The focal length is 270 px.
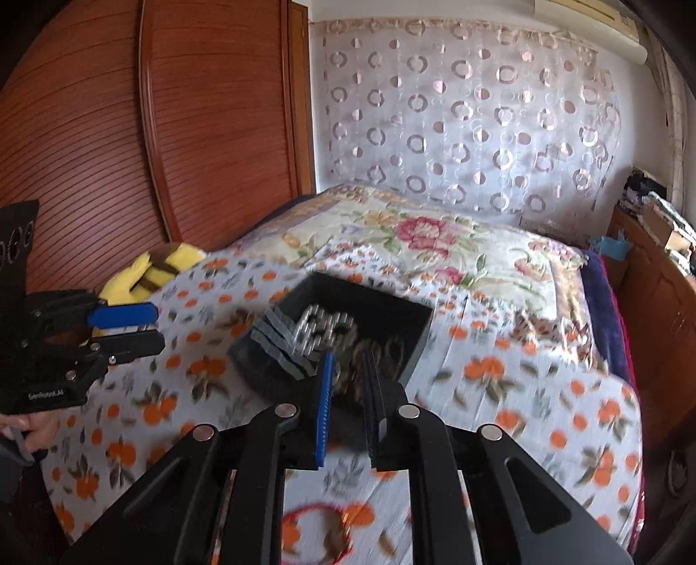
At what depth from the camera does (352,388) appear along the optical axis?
0.22m

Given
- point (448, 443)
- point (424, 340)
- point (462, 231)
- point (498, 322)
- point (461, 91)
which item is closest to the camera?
point (448, 443)

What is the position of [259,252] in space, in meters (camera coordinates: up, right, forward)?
(0.130, -0.277, 0.818)

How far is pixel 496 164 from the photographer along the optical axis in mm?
1499

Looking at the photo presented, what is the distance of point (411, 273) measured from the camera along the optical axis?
80.7 cm

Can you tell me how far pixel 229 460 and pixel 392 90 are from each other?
2139 millimetres

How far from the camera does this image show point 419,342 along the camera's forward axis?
0.20 meters

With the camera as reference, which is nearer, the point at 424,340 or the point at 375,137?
the point at 424,340

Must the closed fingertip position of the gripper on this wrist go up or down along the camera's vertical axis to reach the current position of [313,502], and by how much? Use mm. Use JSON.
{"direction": "down", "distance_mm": 112}

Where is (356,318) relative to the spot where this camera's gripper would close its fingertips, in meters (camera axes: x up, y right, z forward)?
(0.011, 0.009, 0.139)

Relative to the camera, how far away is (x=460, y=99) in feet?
4.42

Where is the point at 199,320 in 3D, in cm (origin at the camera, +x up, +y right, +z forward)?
(-3.4, -18.5, 29.9)

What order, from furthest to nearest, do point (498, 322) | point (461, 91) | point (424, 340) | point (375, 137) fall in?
point (375, 137) → point (461, 91) → point (498, 322) → point (424, 340)

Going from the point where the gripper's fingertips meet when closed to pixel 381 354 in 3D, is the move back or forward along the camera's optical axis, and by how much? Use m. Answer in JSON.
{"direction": "forward", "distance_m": 0.109}

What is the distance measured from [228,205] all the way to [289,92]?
629mm

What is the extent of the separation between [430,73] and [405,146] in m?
0.63

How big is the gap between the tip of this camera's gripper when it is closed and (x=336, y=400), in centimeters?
9.5

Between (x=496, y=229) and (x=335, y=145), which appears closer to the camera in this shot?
(x=496, y=229)

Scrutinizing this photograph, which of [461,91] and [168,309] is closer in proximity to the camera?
[168,309]

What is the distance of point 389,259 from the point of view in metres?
0.89

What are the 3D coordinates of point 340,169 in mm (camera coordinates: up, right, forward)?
(1050, -54, 2111)

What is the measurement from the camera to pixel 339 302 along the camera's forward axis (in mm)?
270

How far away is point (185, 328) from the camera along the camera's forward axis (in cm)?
28.7

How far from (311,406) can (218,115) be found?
1.07m

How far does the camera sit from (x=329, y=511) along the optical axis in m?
0.14

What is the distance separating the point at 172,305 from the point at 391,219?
99.7cm
